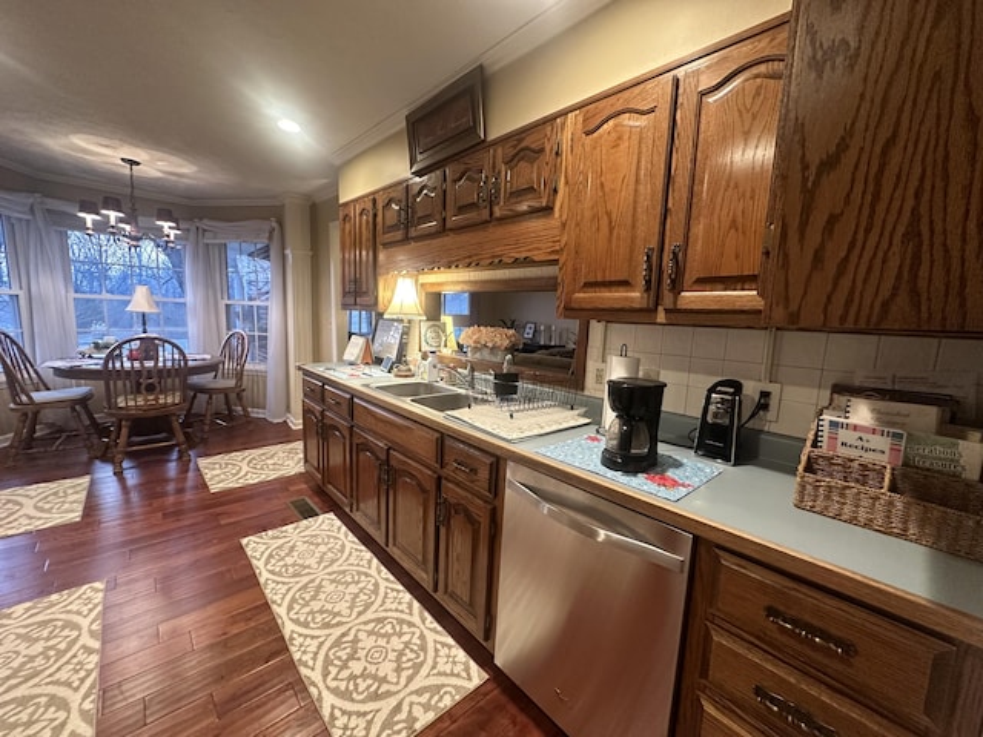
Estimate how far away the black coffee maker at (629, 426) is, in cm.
114.4
